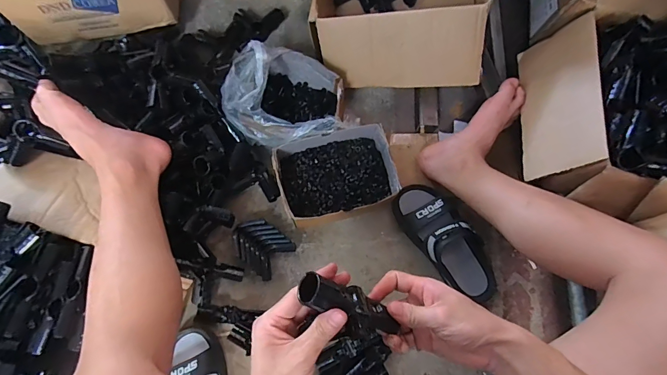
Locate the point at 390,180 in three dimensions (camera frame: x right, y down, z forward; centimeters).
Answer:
(10.7, -1.2, 67.8)

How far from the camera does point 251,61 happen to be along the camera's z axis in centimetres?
68.8

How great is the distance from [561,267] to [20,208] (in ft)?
2.741

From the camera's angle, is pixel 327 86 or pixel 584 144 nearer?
pixel 584 144

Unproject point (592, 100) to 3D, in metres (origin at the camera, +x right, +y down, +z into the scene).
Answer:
(0.405, -0.136, 0.565)

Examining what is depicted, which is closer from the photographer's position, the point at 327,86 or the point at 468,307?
the point at 468,307

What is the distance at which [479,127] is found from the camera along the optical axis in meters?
0.682

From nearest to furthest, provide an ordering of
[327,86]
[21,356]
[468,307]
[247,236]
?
[468,307]
[21,356]
[247,236]
[327,86]

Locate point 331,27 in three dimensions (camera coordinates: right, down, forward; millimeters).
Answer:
(-5, -306, 696)

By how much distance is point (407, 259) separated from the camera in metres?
0.699

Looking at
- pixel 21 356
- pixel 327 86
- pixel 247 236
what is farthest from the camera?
pixel 327 86

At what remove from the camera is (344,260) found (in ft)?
2.287

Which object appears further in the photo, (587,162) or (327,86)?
(327,86)

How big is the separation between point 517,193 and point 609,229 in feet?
0.422

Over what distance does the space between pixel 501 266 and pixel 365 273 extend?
266 millimetres

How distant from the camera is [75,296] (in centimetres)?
53.1

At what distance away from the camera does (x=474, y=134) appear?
67.8 cm

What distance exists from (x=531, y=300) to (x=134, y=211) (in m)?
0.713

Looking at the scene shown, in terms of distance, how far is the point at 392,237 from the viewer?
71.4 centimetres

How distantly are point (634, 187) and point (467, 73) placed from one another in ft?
1.096

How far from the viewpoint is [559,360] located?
1.122 feet

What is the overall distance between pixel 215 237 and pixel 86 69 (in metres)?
0.395

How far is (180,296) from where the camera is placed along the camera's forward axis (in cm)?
52.1
